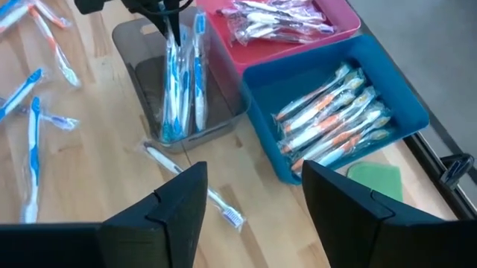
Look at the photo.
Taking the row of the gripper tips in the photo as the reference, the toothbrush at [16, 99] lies above it.
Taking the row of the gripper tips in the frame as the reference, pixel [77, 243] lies below it.
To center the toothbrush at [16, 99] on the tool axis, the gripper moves 0.332 meters to the left and 0.023 meters down.
